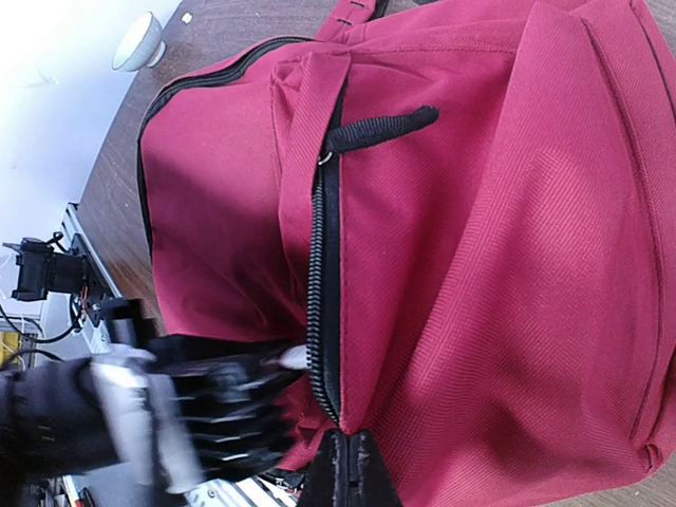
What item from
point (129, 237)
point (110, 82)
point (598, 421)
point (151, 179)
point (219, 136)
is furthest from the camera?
point (110, 82)

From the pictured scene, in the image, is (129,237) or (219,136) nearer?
(219,136)

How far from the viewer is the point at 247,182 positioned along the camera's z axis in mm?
183

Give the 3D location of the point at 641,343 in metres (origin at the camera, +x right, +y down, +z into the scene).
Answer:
(0.118, 0.036, 0.104)

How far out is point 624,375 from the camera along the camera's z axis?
0.334 ft

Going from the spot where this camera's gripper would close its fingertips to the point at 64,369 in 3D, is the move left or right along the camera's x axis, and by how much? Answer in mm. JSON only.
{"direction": "left", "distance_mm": 131}

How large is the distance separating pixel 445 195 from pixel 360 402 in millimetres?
79

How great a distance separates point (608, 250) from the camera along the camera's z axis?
95 mm

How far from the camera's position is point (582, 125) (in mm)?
101

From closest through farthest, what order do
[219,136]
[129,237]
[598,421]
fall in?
[598,421] → [219,136] → [129,237]

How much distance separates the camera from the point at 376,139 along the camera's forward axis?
115mm

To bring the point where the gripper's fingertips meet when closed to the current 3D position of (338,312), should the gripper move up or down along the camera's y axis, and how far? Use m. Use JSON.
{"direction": "up", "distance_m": 0.038}

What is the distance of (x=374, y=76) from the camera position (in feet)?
0.47

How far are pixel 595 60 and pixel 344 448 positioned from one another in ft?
0.55

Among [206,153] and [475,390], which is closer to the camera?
[475,390]

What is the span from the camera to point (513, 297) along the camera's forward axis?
102mm

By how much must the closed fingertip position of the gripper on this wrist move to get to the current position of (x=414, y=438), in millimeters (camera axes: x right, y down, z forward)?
(20, 1, 3)

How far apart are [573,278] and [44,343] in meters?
0.89

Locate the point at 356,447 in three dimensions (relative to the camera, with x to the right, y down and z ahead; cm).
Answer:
(0.3, 4.8, 7.9)

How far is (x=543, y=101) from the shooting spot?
10.4cm

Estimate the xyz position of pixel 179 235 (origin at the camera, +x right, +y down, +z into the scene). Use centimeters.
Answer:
(-10.6, -1.0, 21.6)

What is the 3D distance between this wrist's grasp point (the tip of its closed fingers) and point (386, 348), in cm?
3.0

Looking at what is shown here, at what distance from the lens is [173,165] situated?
0.678ft

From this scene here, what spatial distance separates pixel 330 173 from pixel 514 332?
3.06 inches

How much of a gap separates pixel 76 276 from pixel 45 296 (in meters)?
0.06

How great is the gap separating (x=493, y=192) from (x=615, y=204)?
0.05m

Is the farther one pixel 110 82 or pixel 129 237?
pixel 110 82
